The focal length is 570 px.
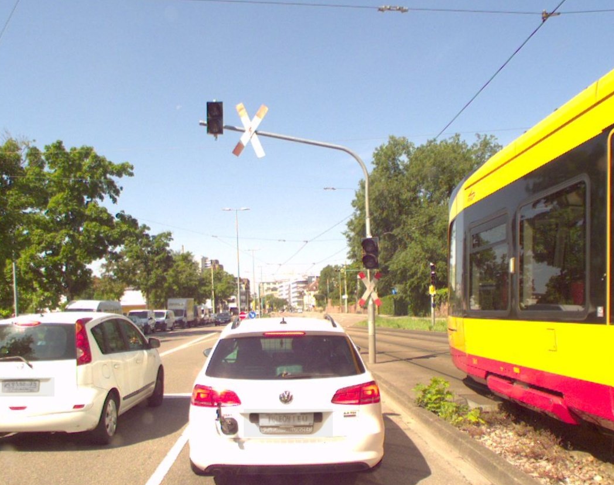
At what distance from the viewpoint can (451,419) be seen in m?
6.93

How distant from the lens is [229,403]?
4622 millimetres

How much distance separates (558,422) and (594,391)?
2027 millimetres

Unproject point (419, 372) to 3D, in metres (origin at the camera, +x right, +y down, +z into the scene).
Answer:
(2.25, 2.65, 11.56)

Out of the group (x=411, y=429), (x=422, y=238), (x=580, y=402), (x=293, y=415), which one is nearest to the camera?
(x=293, y=415)

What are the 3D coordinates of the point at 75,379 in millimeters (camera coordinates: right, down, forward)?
(-2453, 1436, 5712)

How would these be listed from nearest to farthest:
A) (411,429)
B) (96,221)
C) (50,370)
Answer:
(50,370) → (411,429) → (96,221)

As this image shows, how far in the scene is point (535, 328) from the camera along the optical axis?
20.1 ft

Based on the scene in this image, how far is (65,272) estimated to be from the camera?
35623 mm

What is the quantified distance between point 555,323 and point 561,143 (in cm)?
171

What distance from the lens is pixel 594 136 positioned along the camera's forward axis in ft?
17.2

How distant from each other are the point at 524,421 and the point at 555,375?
62.6 inches

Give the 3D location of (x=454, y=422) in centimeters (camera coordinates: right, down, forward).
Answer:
(179, 220, 691)

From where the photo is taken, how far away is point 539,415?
7.22 meters

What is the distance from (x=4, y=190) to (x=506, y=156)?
25017 millimetres

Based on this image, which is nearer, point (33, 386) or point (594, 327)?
point (594, 327)

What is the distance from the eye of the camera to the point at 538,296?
5922 mm

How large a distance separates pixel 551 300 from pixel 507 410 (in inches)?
85.4

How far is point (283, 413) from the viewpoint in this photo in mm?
4438

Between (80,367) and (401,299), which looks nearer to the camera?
(80,367)

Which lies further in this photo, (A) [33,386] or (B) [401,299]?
(B) [401,299]

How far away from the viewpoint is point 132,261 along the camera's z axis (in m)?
45.8

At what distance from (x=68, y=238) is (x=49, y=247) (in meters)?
7.23
